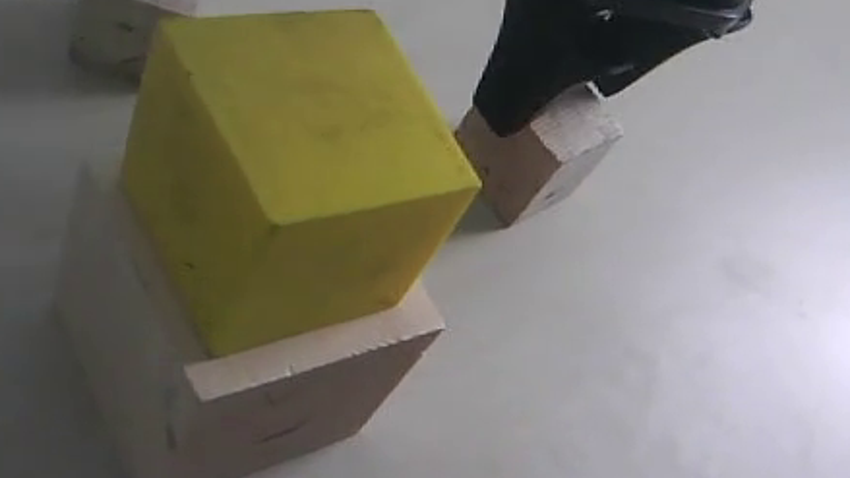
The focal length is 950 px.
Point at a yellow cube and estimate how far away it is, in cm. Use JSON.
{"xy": [295, 173], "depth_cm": 21.2}
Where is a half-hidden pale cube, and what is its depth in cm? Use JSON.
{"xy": [196, 422], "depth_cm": 25.0}
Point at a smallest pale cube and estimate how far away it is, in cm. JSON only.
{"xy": [527, 171], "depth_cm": 41.8}
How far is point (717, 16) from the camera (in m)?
0.35
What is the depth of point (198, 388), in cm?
24.2
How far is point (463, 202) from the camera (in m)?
0.24
